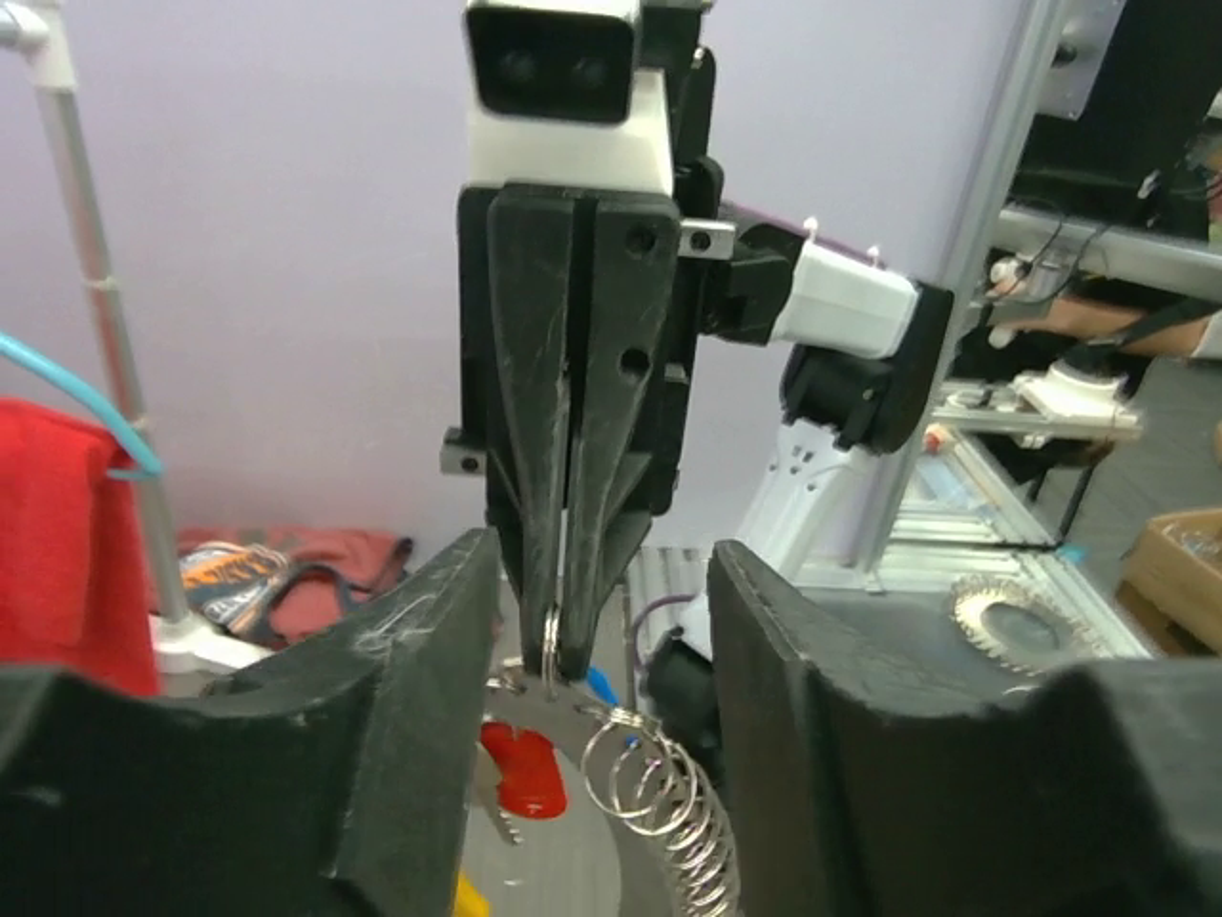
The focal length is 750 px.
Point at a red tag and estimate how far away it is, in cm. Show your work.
Position in the image: (531, 784)
Opposite edges: (513, 729), (539, 819)
Apparent size = sqrt((539 - 513)^2 + (819 - 729)^2) = 94 px
Real size: about 2.3 cm
Distance from the camera = focal length * real size / apparent size = 750 * 2.3 / 94 = 18.4 cm
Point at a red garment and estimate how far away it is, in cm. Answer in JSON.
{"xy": [73, 612], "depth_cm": 40.1}
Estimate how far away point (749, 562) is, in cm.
12.4
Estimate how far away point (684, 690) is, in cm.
57.6
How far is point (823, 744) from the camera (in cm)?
6.8
